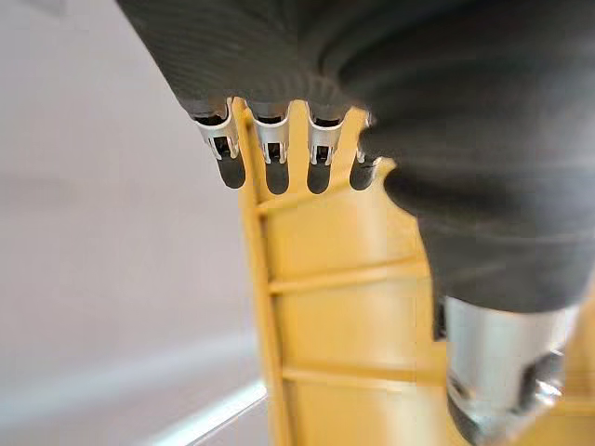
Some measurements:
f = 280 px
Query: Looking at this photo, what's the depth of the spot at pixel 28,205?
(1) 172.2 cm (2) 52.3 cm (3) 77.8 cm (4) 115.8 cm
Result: (2) 52.3 cm
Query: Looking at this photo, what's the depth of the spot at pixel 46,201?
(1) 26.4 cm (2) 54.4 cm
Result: (2) 54.4 cm
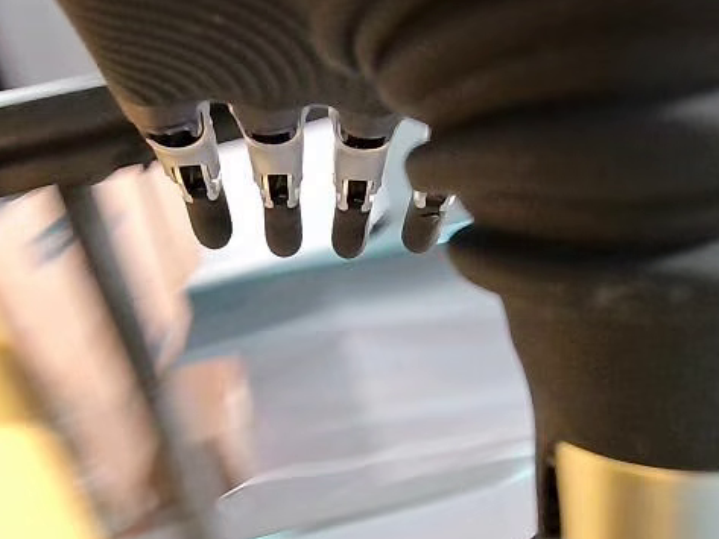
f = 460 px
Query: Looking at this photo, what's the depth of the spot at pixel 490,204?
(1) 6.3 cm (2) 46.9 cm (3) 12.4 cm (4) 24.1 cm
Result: (1) 6.3 cm
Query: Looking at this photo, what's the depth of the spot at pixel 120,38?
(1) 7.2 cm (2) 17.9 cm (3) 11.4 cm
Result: (1) 7.2 cm
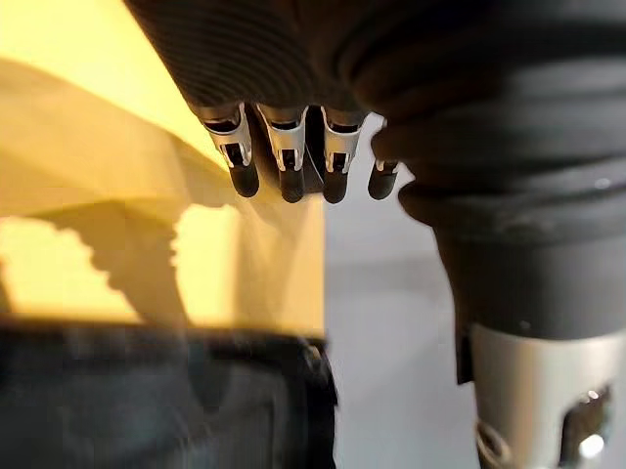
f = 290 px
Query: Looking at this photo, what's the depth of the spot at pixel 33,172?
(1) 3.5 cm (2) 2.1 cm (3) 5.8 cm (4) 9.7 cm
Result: (4) 9.7 cm
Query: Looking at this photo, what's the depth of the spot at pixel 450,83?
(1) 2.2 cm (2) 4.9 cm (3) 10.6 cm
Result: (2) 4.9 cm
